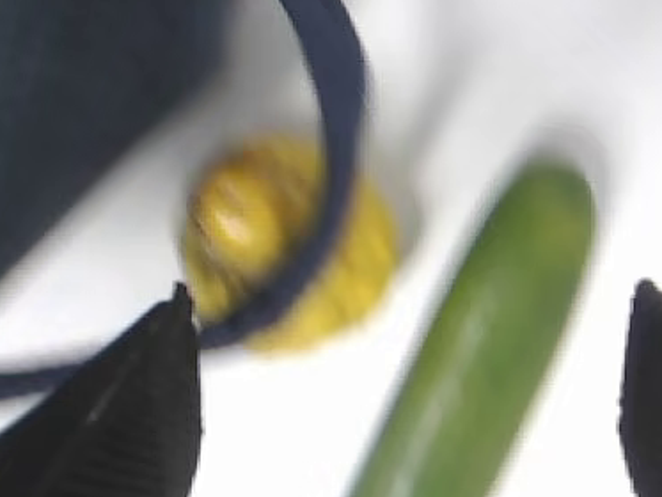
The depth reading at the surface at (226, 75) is 12.4 in.
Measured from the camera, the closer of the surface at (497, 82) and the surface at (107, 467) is the surface at (107, 467).
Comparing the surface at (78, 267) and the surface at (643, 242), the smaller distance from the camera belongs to the surface at (643, 242).
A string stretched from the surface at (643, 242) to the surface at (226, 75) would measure 6.2 in.
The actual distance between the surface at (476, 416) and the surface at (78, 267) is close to 6.3 in.
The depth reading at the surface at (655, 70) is 11.1 in.
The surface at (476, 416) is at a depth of 10.6 in.
